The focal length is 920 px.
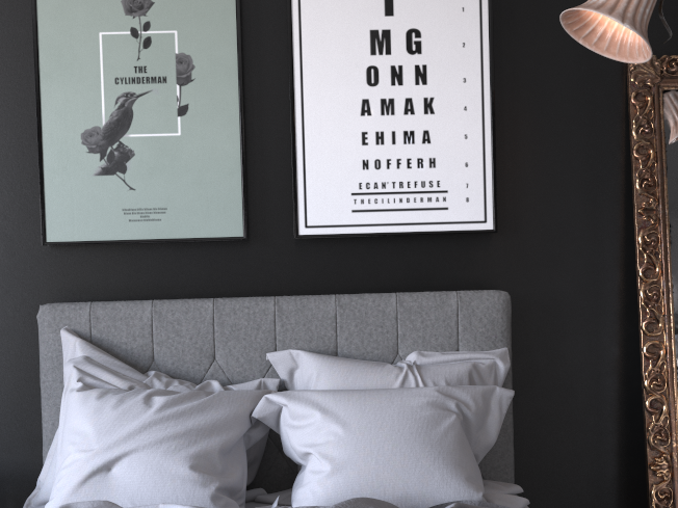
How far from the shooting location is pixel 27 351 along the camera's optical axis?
358 cm

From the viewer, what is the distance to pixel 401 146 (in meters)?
3.59

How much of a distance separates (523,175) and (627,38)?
2.42 ft

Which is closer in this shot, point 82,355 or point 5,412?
point 82,355

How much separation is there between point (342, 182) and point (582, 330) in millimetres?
1120

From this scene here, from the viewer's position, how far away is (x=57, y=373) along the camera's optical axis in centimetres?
342

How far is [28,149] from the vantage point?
11.8ft

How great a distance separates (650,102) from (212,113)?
169cm

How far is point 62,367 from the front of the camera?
135 inches

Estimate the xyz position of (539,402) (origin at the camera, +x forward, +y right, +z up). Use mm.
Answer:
(3645, 795, -591)

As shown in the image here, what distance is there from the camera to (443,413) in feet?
9.79

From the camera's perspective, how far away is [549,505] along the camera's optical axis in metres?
3.64

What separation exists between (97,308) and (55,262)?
0.30 meters

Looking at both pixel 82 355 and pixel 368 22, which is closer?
pixel 82 355

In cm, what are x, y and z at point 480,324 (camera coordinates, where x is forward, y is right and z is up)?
(348, 54, -27)

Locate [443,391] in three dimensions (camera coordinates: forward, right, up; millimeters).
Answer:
(3073, 350, -460)

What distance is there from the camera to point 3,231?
11.8 ft

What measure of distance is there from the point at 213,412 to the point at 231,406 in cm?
7

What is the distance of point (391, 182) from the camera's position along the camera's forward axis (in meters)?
3.59

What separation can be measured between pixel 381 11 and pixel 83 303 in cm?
159

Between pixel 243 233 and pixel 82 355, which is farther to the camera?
pixel 243 233
